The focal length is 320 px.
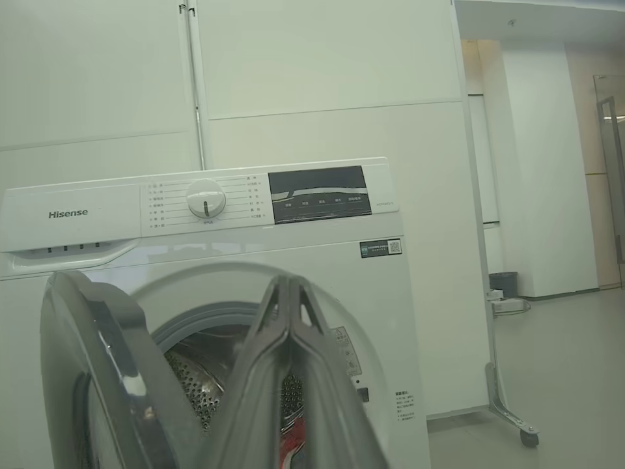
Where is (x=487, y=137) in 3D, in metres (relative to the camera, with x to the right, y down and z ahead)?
(1.726, -0.950, 3.315)

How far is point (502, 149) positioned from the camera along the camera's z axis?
3167 millimetres

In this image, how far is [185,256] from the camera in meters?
0.43

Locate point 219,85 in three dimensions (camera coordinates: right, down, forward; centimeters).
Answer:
(-31.8, -50.9, 108.3)

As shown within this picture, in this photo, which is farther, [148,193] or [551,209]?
[551,209]

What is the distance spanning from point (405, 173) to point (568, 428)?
1.04m

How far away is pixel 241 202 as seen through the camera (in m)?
0.47

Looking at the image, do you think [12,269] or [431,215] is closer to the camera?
[12,269]

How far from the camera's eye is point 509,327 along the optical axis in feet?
7.83

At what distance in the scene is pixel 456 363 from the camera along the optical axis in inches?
45.10

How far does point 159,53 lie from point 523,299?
3.32 metres

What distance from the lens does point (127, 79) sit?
1051 millimetres

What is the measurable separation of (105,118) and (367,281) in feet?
3.50

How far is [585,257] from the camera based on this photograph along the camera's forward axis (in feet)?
10.12

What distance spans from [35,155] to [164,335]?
99.8cm

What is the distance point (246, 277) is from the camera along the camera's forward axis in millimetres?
453

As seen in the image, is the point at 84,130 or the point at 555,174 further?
the point at 555,174
